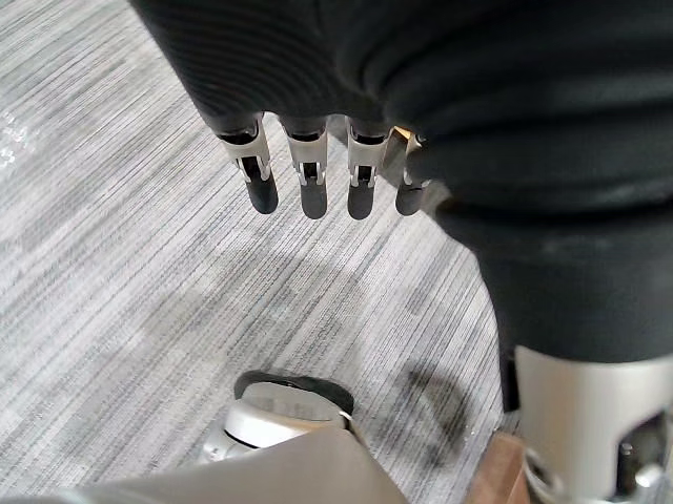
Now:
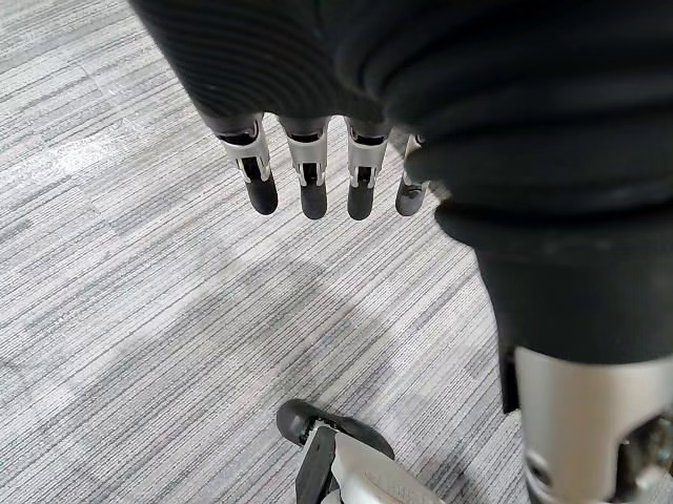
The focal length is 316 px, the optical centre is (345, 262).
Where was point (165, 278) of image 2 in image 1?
[88, 285]
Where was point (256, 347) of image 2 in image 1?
[199, 332]
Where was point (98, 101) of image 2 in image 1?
out of view
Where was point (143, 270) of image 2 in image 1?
[62, 281]
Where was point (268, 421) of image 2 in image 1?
[226, 397]
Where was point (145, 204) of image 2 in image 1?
[48, 213]
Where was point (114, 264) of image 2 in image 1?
[29, 281]
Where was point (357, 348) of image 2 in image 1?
[300, 311]
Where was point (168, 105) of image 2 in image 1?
[50, 104]
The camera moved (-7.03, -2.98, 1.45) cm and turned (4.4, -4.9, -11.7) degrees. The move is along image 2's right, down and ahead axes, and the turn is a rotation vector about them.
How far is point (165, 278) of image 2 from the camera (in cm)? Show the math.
In image 1: (88, 285)
Lens distortion: small
Corrected for the turn = (88, 285) rotated by (-4.4, 4.9, 11.7) degrees = (128, 260)
Disparity in x = 128 - 165 = -37 px
Pixels from centre = 128 - 345 = -217 px
Depth = (focal length * move right - pixels from centre * move ahead) / disparity = (316 * (-7.03) - (-217) * 1.45) / (-37) = (-2221.48 - (-314.65)) / (-37) = -1906.83 / (-37) = 51.5 cm
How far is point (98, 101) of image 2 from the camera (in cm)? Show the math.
In image 1: out of view, so can't triangulate
Depth by eye ≈ 55.8 cm
